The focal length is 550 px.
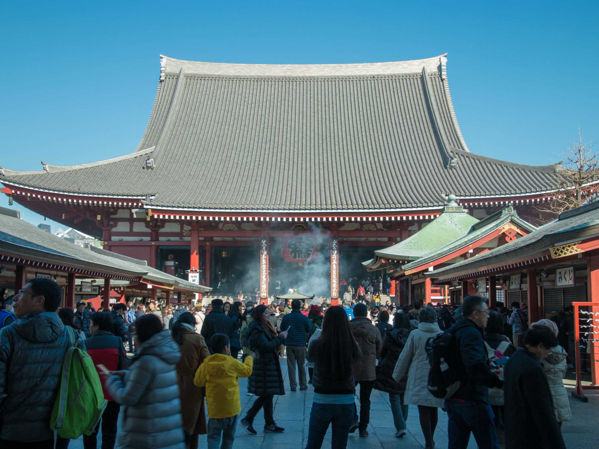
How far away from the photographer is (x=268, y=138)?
27912mm

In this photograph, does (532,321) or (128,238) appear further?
(128,238)

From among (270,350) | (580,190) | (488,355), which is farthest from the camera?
(580,190)

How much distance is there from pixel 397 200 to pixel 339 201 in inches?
91.6

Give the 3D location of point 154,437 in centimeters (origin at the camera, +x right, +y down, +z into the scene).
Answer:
(-89, 131, 336)

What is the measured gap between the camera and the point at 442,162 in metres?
25.3

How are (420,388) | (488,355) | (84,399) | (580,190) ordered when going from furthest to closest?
(580,190) → (420,388) → (488,355) → (84,399)

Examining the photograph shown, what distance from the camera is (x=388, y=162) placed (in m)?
25.8

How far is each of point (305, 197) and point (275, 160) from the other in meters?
4.18

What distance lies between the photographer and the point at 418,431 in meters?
6.36

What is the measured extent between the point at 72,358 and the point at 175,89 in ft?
91.9

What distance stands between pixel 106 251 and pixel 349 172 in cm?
1164

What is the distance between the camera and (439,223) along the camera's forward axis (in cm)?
1880

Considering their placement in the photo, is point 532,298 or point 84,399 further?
point 532,298

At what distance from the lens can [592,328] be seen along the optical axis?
8455mm

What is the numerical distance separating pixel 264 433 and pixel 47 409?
10.8 feet

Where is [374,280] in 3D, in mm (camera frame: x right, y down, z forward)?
(3571, 2695, 26371)

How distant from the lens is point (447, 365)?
4.10m

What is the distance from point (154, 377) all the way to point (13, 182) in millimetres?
19711

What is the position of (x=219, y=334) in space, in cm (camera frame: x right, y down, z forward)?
(-72, 99, 492)

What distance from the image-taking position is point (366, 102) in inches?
1177

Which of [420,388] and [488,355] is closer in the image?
[488,355]

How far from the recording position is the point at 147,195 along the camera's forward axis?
2091cm
